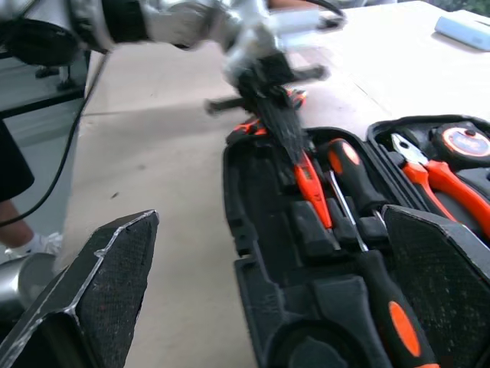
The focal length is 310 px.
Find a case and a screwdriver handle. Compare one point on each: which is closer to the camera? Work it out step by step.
Case: at (303, 291), depth ≈ 19.5 cm
Screwdriver handle: at (346, 162), depth ≈ 25.9 cm
Comparison: 19.5 < 25.9
Closer: case
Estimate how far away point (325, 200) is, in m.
0.243
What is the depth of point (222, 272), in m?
0.222
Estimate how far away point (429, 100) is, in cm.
36.8
